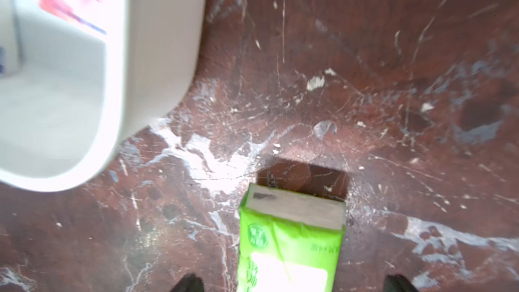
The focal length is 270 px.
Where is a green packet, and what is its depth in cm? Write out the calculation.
Pixel: (291, 225)
Edge pixels: (239, 257), (334, 274)
Size in pixels = sqrt((334 - 239)^2 + (274 - 257)^2) = 97 px
Real size ≈ 4.8 cm
Distance = focal length * real size / size in pixels = 270 * 4.8 / 97 = 13.4 cm
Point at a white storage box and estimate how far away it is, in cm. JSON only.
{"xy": [35, 127], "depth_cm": 12.3}
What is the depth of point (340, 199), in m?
0.147
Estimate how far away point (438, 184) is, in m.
0.133
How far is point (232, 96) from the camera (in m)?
0.143
